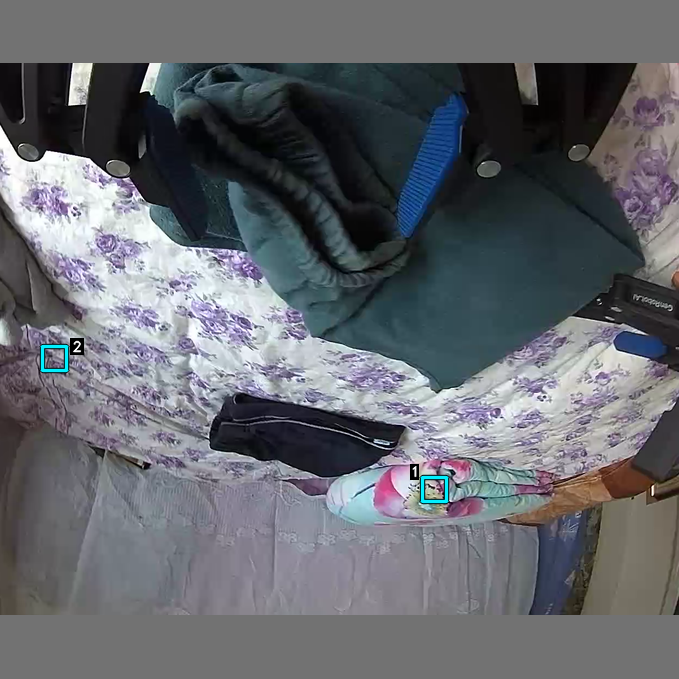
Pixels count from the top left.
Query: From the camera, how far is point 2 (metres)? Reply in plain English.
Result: From the viewpoint of this photo, point 2 is 0.470 metres away.
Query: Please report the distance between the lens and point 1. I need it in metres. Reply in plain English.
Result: By my estimate, point 1 is 0.529 metres from the camera.
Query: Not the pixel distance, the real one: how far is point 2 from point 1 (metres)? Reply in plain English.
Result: The Euclidean distance from point 2 to point 1 measures 0.743 metres.
